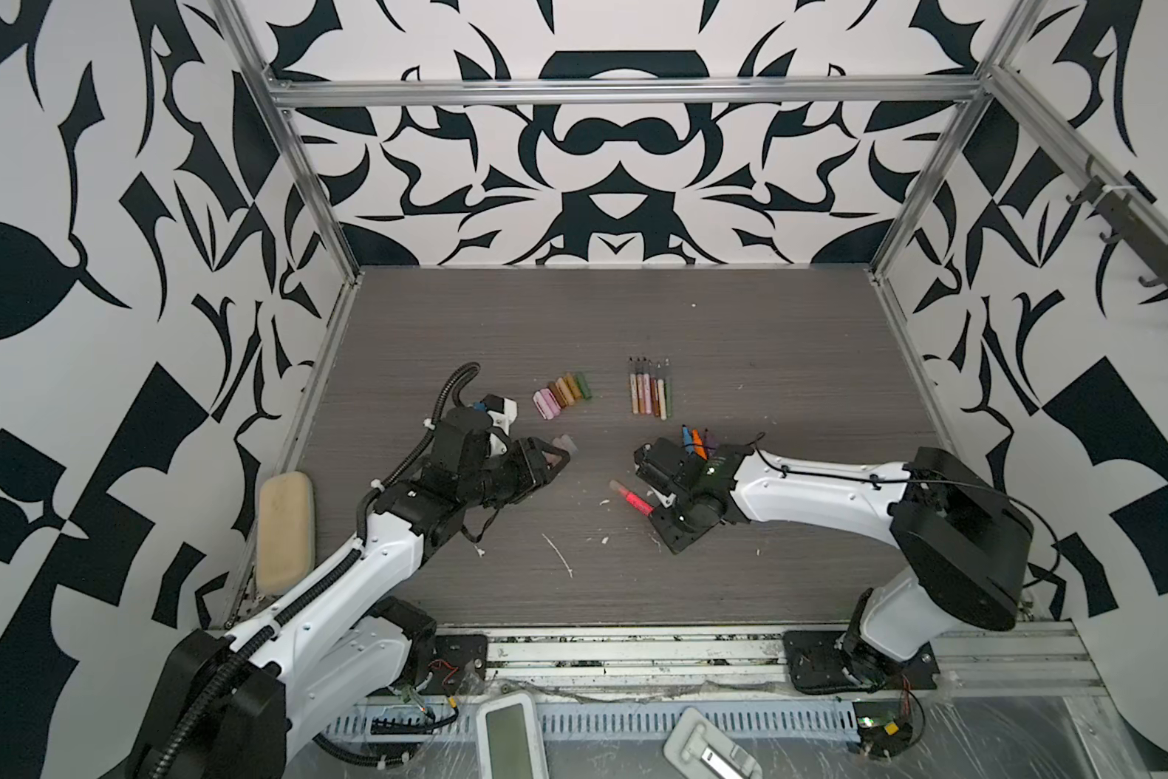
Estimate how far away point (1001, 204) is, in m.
0.916
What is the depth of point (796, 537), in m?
0.869
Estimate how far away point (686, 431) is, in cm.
97.2
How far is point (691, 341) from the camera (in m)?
1.143
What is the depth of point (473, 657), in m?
0.753
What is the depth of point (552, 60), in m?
0.922
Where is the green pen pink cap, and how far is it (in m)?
(669, 391), 1.024 m
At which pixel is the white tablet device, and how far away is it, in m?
(509, 737), 0.668 m
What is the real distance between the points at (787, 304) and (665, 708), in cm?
79.6
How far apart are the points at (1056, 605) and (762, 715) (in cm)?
47.1
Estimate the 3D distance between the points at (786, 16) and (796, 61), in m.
0.081
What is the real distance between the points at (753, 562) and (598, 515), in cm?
24.4
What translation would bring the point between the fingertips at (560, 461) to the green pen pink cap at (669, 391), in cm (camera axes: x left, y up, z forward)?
-18.8, 7.9, 20.2
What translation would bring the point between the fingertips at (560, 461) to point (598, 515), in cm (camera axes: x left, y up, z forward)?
-5.7, -10.2, 6.8
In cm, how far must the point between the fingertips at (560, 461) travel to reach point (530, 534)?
14.4
